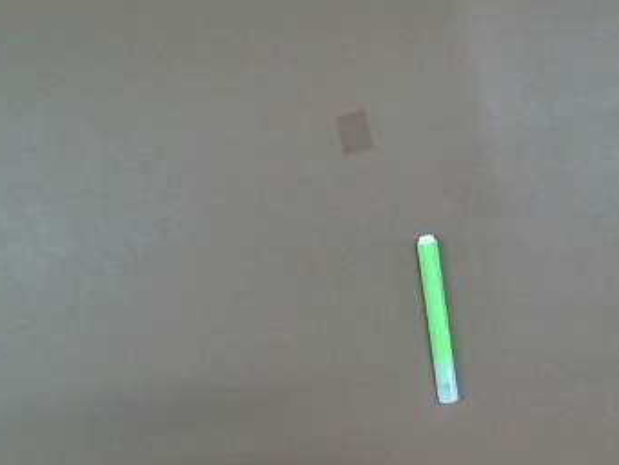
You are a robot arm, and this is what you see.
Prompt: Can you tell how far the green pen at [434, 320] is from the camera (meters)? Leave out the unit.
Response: 0.542

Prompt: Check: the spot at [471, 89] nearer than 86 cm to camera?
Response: Yes.

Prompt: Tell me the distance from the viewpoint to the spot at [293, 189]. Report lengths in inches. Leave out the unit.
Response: 22.3

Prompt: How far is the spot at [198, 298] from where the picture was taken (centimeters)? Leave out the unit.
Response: 57.7

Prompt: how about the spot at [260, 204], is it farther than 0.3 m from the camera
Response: Yes.

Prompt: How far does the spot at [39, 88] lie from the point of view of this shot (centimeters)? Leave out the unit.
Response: 60.1

